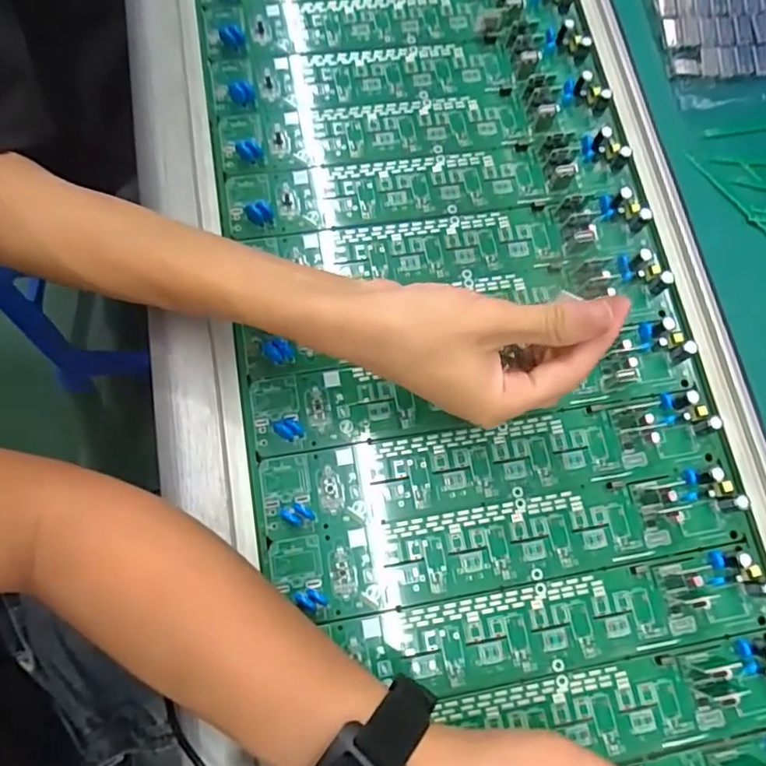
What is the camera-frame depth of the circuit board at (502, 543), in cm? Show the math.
Edge pixels: (271, 577), (707, 501)
True size parallel to the image plane ≈ 25.8 cm
Apparent size = √((707 - 271)² + (577 - 501)²) = 443 px
Focal length ≈ 590 px
Distance = focal length × true size / apparent size = 590 × 25.8 / 443 = 34.4 cm
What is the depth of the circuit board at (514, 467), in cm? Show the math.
Edge pixels: (262, 502), (710, 441)
True size parallel to the image plane ≈ 27.1 cm
Apparent size = √((710 - 262)² + (502 - 441)²) = 452 px
Distance = focal length × true size / apparent size = 590 × 27.1 / 452 = 35.4 cm
